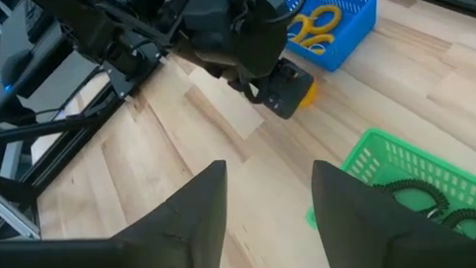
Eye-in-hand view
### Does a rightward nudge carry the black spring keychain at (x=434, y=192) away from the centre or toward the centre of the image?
away from the centre

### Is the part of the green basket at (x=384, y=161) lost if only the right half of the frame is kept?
no

